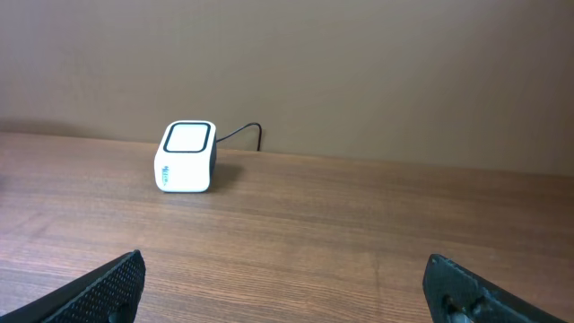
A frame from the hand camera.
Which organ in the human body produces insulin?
The pancreas
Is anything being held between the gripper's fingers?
No, nothing is held.
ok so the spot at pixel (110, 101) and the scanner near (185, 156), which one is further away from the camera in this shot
the spot at pixel (110, 101)
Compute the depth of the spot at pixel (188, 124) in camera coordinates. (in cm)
approximately 53.2 cm
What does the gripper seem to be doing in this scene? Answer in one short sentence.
It seems to be open and empty, perhaps about to approach the white device.
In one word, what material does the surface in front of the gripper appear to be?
Wood
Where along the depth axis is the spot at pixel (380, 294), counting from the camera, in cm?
approximately 31.2 cm
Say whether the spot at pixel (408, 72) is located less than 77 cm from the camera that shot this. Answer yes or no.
yes
